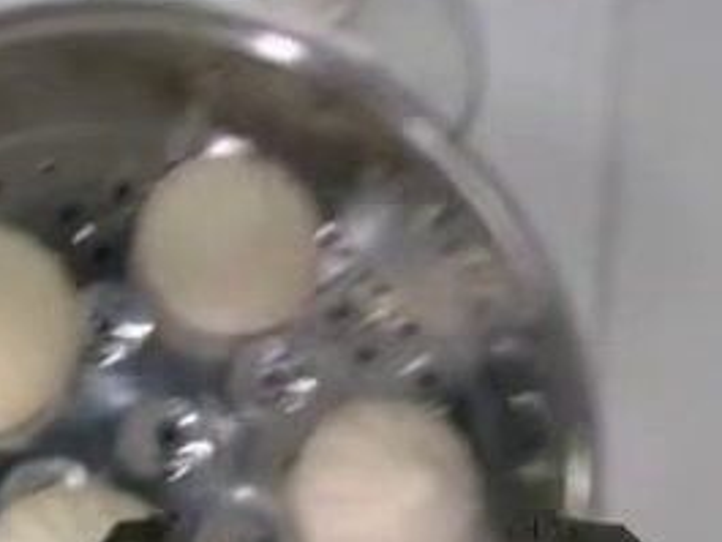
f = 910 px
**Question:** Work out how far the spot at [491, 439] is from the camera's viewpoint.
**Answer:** The z-distance from the camera to the spot at [491, 439] is 0.369 m.

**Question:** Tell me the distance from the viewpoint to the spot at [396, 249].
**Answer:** The camera sees the spot at [396, 249] at a depth of 0.410 m.

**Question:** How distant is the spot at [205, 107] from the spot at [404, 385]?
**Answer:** The spot at [205, 107] lies at a distance from the spot at [404, 385] of about 0.147 m.

